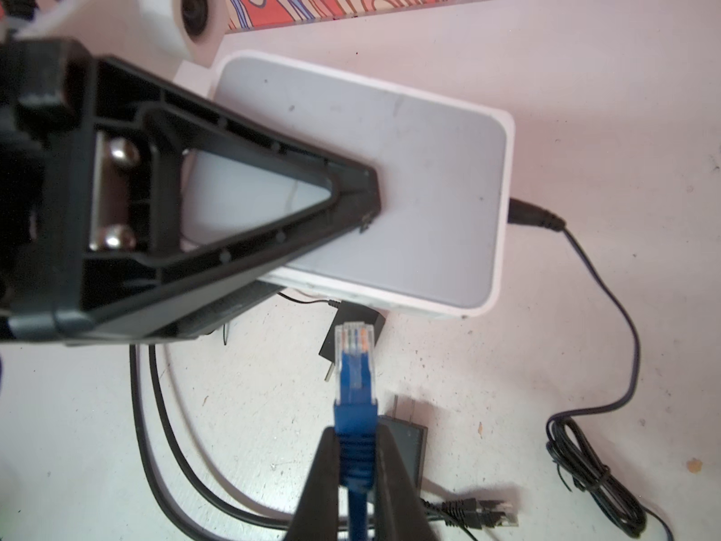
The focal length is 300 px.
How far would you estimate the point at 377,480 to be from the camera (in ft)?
0.25

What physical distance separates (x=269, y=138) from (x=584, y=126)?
0.29 metres

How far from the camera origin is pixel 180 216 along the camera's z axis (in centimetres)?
8.7

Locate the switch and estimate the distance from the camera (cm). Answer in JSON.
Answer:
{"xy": [405, 187], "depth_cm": 9.8}

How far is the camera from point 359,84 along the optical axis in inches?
4.08

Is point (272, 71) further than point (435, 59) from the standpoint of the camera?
No

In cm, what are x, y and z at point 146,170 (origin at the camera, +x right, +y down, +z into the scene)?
(-5.9, -2.6, 8.1)

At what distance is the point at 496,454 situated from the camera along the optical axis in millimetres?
203

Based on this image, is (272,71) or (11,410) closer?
(272,71)

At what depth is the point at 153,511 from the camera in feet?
0.88

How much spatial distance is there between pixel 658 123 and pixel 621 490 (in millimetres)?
251

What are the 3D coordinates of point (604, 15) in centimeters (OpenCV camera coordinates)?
(23.3, -22.8, 29.5)

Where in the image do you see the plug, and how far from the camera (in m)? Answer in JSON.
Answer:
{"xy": [354, 365], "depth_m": 0.091}

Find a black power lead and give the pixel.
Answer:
[532,217]

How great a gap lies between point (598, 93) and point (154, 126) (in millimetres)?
341

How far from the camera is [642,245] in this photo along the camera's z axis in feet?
0.72

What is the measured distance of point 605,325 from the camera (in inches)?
8.23

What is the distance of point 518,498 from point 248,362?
0.772 feet

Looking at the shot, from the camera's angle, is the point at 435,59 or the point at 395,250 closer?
the point at 395,250

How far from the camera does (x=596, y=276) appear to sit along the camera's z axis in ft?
0.72
